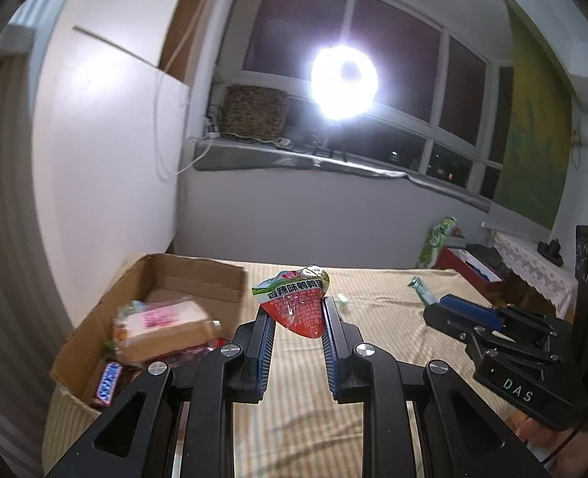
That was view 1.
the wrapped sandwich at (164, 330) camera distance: 20 centimetres.
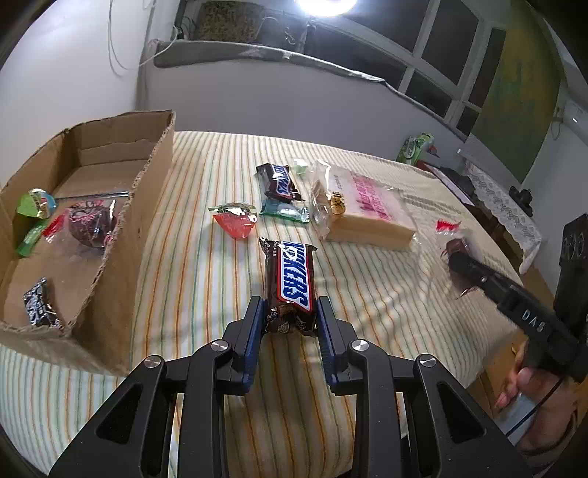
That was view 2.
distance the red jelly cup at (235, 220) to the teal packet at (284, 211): 6 centimetres.
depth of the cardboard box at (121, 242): 8 centimetres.
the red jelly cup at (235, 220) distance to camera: 17 centimetres.
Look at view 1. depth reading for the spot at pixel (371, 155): 156 centimetres.
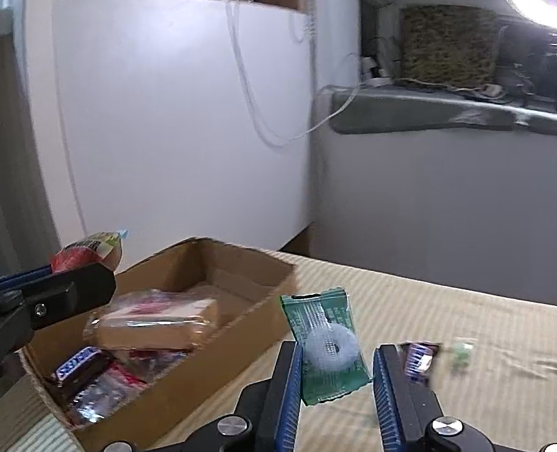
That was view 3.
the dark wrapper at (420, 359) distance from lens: 28 centimetres.
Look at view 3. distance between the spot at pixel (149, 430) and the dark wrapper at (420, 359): 23 centimetres.
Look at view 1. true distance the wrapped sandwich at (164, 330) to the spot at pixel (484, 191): 254 centimetres.
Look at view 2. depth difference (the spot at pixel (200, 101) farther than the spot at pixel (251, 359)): 50 centimetres.
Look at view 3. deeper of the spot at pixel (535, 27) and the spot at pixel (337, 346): The spot at pixel (535, 27).
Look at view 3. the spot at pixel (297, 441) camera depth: 24 centimetres.
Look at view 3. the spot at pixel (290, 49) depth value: 71 centimetres.
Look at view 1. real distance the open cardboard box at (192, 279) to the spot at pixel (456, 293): 55 centimetres.
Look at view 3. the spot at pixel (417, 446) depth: 7 centimetres.
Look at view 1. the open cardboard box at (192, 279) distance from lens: 34 centimetres.
